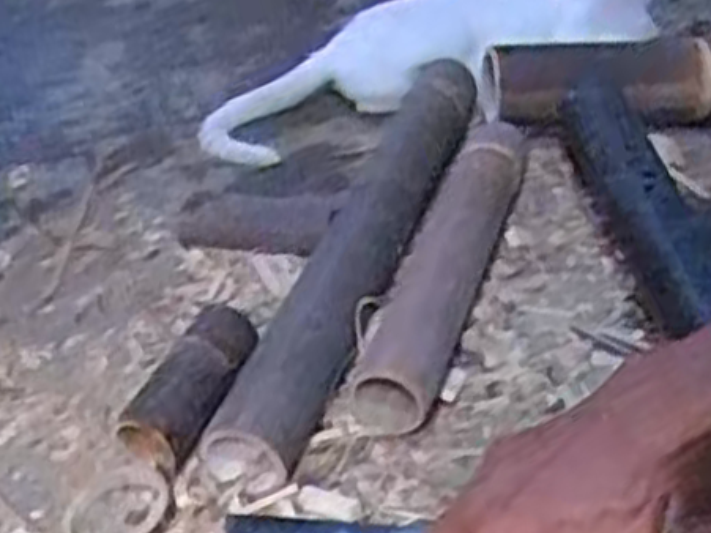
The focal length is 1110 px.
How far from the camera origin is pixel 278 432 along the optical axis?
74.9 centimetres

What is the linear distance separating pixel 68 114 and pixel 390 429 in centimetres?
54.5

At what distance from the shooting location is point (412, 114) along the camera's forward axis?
108.0 cm

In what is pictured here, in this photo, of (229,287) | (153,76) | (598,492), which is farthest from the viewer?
(153,76)

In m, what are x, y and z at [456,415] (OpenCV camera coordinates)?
(0.073, 0.108, 0.810)

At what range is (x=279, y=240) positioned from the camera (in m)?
0.96

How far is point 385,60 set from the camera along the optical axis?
3.628ft

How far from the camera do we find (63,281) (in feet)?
3.08

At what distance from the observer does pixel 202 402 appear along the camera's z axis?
0.77 m

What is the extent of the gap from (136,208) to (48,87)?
248 millimetres

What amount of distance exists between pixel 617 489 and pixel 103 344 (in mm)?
510

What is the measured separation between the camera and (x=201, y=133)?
3.601 feet

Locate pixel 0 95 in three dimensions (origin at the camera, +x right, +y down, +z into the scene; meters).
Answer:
(-0.364, -0.175, 1.140)

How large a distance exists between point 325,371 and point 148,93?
1.581 feet

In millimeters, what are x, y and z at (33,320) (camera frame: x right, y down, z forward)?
(-262, 44, 903)

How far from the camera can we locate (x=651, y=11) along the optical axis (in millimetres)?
1158

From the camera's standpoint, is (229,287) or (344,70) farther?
(344,70)

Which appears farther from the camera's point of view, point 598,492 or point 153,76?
point 153,76

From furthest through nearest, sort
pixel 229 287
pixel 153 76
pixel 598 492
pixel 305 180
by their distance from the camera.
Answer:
pixel 153 76, pixel 305 180, pixel 229 287, pixel 598 492

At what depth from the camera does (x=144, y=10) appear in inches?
48.59

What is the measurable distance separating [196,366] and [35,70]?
52.0 centimetres

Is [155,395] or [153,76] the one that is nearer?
[155,395]

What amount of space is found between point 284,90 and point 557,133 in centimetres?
27.1
